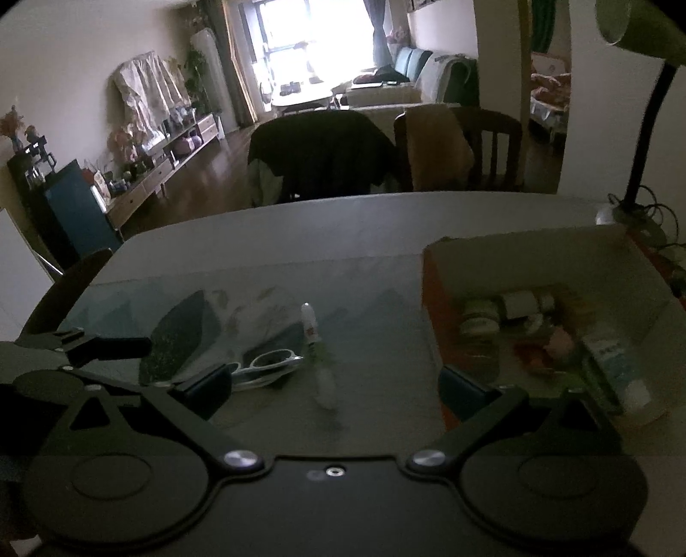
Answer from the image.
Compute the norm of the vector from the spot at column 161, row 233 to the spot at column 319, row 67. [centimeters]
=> 418.3 cm.
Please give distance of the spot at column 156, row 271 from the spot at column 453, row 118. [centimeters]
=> 95.1 cm.
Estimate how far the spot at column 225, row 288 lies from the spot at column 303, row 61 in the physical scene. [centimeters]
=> 440.6 cm.
